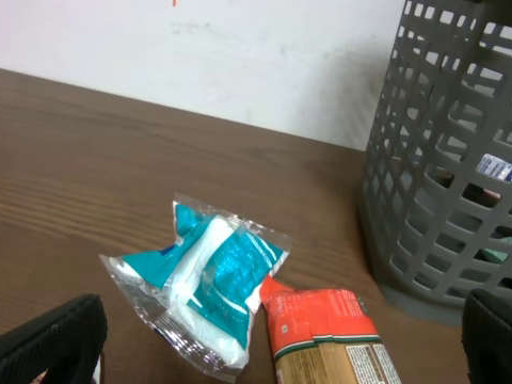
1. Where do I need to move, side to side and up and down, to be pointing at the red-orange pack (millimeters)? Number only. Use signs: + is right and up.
41, -125
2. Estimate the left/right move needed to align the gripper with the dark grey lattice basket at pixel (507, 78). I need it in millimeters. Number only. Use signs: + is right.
132
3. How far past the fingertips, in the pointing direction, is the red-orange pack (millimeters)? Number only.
90
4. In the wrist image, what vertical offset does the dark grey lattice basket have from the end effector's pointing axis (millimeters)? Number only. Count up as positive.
45
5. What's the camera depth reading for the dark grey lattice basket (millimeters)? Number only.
190
